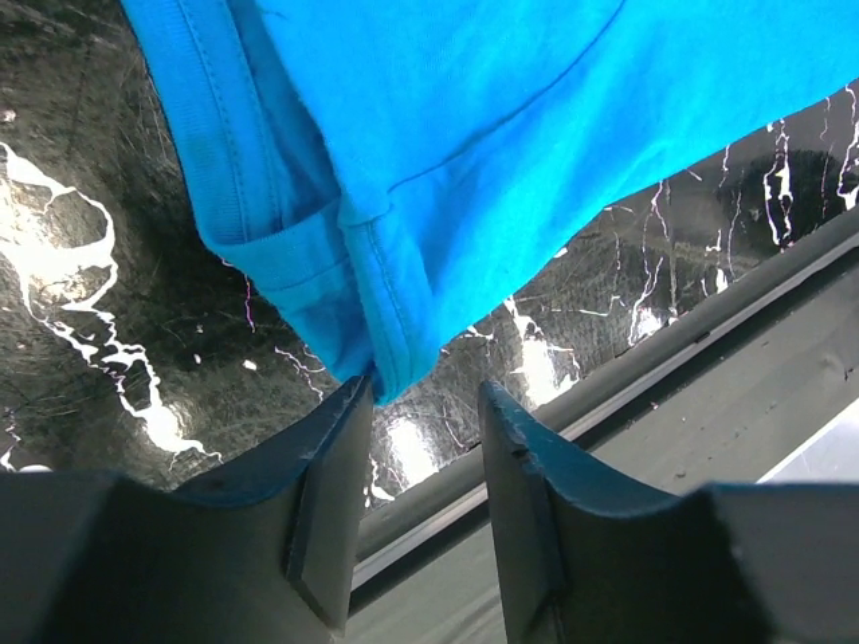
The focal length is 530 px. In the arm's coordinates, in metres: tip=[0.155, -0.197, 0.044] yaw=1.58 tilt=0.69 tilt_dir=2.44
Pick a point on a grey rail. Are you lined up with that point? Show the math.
Grey rail: pixel (698, 336)
Going straight down, the gripper lands at: (417, 387)
Error right in the image ≈ 0.179 m
Error up in the image ≈ -0.028 m (measured in the arm's xy plane; from this camera angle, the point appears above the landing spot)
Image right, in the arm's axes = (cos(yaw), sin(yaw)) = (cos(1.58), sin(1.58)) = (-0.009, 1.000)
Image up, in the arm's axes = (-sin(yaw), cos(yaw)) = (-1.000, -0.009)
Move = error right × image right + error up × image up = 0.179 × (-0.009, 1.000) + (-0.028) × (-1.000, -0.009) = (0.026, 0.179) m
New position = tip + move = (0.155, -0.197) + (0.026, 0.179) = (0.181, -0.018) m
Length of the move = √(0.026² + 0.179²) = 0.181 m
Lined up (within 0.02 m)? 0.181 ≥ 0.02, so no
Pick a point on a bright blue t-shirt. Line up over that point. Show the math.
Bright blue t-shirt: pixel (470, 121)
Going straight down, the gripper lands at: (417, 387)
Error right in the image ≈ 0.028 m
Error up in the image ≈ 0.074 m
Image right, in the arm's axes = (cos(yaw), sin(yaw)) = (cos(1.58), sin(1.58)) = (-0.009, 1.000)
Image up, in the arm's axes = (-sin(yaw), cos(yaw)) = (-1.000, -0.009)
Move = error right × image right + error up × image up = 0.028 × (-0.009, 1.000) + 0.074 × (-1.000, -0.009) = (-0.074, 0.027) m
New position = tip + move = (0.155, -0.197) + (-0.074, 0.027) = (0.081, -0.170) m
Length of the move = √((-0.074)² + 0.027²) = 0.079 m
Lined up before moving (within 0.02 m)? 0.079 ≥ 0.02, so no
